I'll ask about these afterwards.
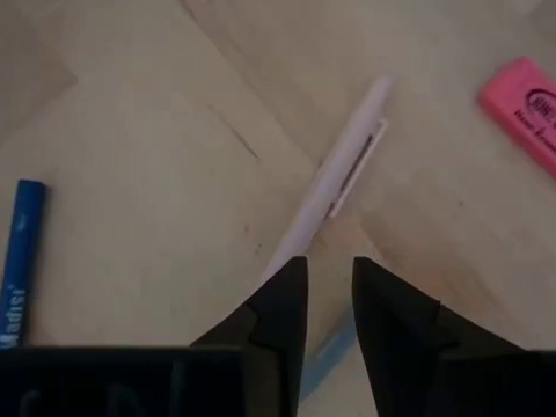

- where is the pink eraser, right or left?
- right
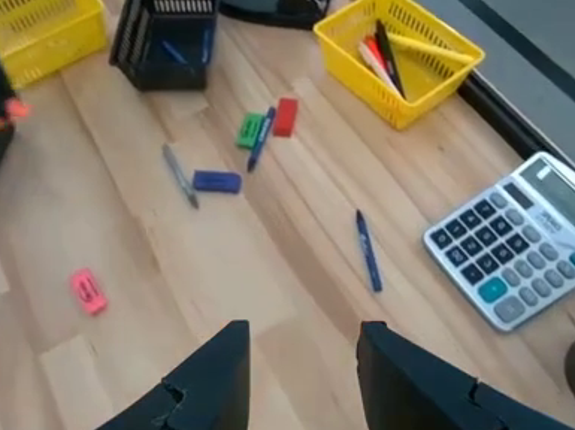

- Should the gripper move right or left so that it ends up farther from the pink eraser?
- right
